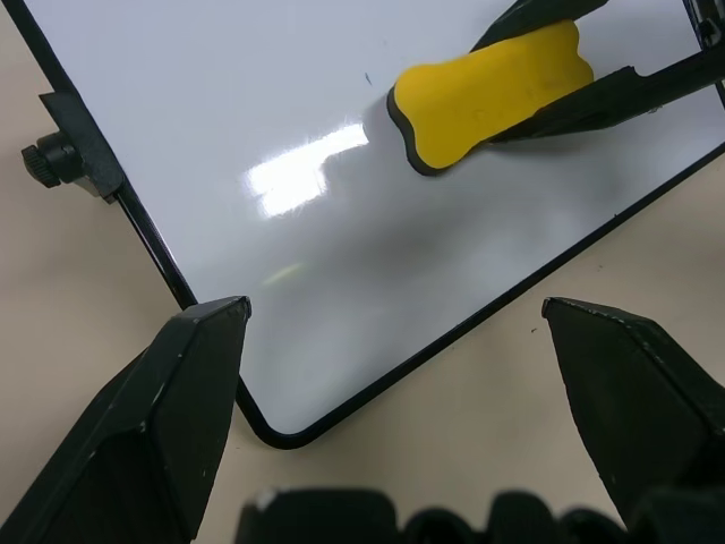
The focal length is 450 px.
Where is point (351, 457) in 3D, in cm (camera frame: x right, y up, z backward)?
(-0.3, -6.2, -15.3)

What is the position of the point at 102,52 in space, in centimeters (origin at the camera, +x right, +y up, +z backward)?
(-7.7, 6.7, -13.2)

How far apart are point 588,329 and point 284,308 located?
0.303 feet

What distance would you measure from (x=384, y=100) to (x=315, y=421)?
11.7 centimetres

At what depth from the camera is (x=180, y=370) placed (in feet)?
0.221

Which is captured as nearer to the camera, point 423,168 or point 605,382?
point 605,382

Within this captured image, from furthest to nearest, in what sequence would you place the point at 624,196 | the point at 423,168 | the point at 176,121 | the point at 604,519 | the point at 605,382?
the point at 624,196 > the point at 423,168 > the point at 176,121 > the point at 605,382 > the point at 604,519

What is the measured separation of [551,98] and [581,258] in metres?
0.071

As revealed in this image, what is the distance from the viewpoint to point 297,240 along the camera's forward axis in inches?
5.94

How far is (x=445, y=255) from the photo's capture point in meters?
0.170

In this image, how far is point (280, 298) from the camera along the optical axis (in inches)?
5.82

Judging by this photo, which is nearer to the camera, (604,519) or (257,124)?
(604,519)

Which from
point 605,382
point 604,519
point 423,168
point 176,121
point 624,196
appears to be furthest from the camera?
point 624,196

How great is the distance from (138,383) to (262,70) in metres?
0.119

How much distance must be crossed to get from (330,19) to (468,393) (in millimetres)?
144

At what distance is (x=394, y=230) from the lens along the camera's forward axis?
163 millimetres

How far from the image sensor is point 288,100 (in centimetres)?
15.2

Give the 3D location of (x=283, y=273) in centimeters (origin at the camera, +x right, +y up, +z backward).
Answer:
(-2.6, 0.1, -14.9)

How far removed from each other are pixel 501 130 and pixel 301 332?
9.8 centimetres

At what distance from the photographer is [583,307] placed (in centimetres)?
9.1

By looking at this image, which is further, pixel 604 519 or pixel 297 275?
pixel 297 275

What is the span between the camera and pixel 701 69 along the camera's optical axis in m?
0.131

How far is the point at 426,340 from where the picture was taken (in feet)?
0.542
